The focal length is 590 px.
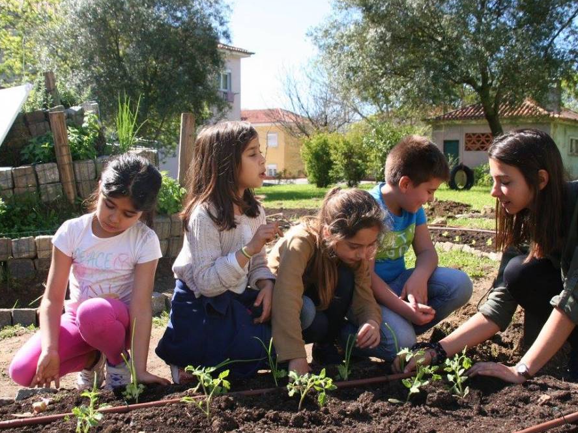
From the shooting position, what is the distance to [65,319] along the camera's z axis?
9.22 ft

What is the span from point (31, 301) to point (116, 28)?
14578 mm

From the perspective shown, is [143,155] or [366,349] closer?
[366,349]

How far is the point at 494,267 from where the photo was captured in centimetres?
531

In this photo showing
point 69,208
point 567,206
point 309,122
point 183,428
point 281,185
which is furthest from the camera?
point 309,122

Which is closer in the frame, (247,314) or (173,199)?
(247,314)

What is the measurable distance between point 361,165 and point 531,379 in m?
19.5

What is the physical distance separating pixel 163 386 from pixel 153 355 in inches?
55.9

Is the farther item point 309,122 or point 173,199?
point 309,122

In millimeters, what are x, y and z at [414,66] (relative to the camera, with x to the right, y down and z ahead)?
(4047, -4842, 19153)

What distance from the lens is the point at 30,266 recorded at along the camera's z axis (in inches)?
223

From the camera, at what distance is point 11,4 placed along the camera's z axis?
22.6 meters

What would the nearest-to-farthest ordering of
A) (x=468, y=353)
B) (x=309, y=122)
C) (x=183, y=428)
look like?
(x=183, y=428), (x=468, y=353), (x=309, y=122)

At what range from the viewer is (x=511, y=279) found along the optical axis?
2709 millimetres

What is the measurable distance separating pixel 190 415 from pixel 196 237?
83 cm

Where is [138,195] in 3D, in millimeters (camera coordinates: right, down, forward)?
(-649, -92, 2575)

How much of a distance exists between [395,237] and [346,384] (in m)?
1.07

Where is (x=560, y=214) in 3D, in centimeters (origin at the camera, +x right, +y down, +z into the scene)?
(114, -1, 245)

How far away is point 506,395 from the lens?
225cm

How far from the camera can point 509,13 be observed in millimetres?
18179

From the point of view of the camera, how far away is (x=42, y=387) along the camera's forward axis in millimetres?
2628

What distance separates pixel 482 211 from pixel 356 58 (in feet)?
35.3

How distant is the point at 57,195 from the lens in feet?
21.0
